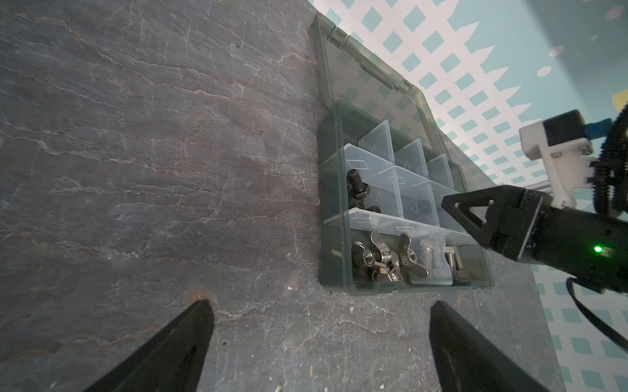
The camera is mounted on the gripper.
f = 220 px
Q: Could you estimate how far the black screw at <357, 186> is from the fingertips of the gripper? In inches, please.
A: 7.4
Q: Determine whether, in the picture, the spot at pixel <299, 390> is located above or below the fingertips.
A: below
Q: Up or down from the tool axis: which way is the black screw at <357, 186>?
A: down
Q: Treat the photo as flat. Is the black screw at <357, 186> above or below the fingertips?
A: above
